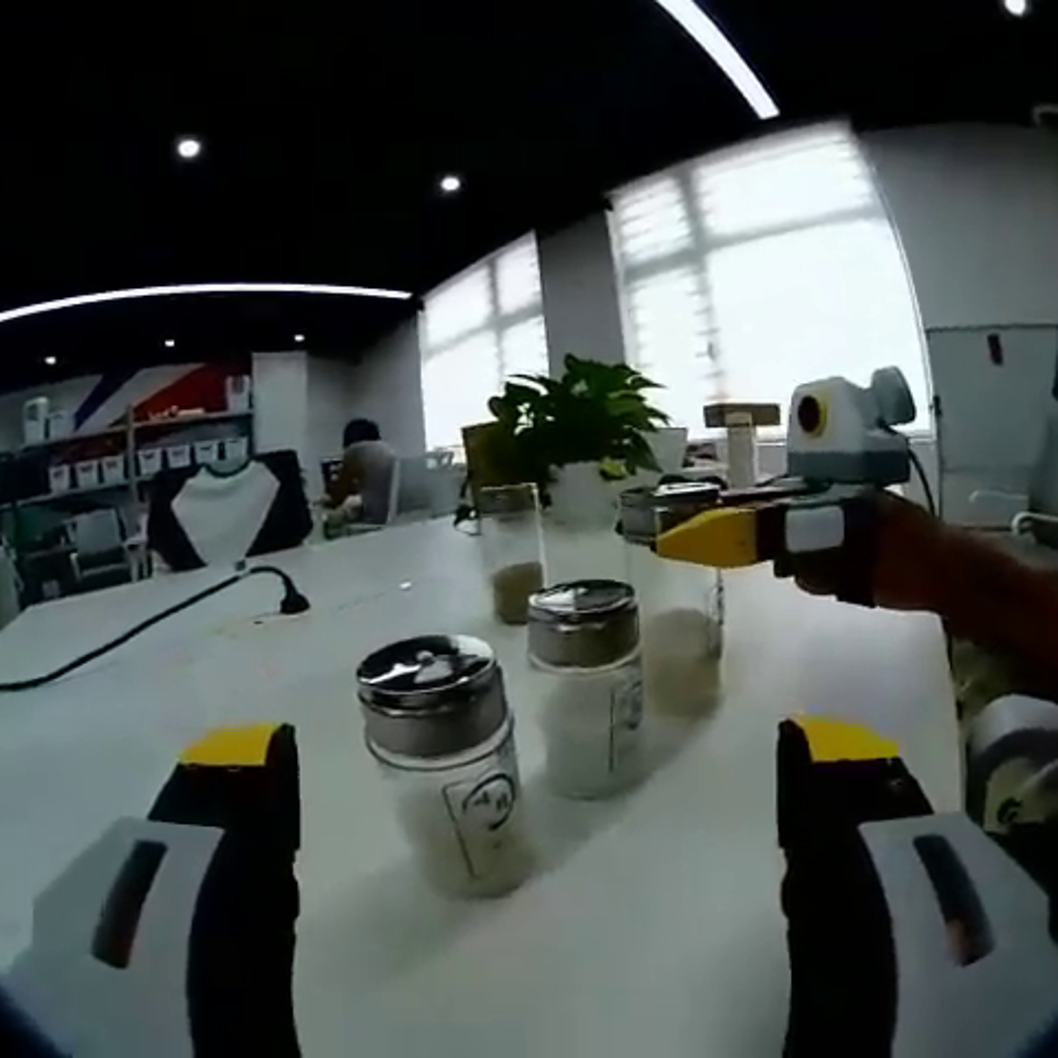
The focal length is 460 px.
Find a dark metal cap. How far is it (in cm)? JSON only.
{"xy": [583, 622], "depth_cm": 16.7}
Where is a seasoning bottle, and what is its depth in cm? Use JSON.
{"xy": [435, 715], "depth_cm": 11.2}
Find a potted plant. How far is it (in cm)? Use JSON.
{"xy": [574, 430], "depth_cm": 95.9}
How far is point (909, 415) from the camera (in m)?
0.20
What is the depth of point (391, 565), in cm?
72.9
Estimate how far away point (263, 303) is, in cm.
380.9
